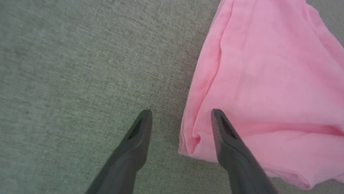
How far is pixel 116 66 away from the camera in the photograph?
12.5cm

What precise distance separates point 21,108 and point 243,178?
4.97 inches

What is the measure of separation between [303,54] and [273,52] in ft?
0.15

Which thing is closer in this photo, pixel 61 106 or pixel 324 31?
pixel 61 106

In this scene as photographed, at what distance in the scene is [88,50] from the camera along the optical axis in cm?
12.0

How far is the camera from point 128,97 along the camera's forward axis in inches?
5.01

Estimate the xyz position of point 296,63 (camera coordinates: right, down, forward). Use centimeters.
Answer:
(13.0, -3.5, 17.4)

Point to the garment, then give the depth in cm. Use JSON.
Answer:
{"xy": [276, 90], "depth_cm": 15.7}

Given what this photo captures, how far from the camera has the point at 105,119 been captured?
0.404 ft

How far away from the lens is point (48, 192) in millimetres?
114

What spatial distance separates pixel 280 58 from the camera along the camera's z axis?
0.545ft

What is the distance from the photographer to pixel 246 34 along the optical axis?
0.16 m

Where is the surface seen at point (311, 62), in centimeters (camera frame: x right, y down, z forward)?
(15.3, -3.9, 18.0)

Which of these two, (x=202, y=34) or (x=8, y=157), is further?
(x=202, y=34)

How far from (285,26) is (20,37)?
0.724 ft

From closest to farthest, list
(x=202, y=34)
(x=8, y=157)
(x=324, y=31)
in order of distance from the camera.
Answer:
(x=8, y=157)
(x=202, y=34)
(x=324, y=31)

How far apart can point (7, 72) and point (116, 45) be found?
0.207 ft

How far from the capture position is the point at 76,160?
0.12 meters
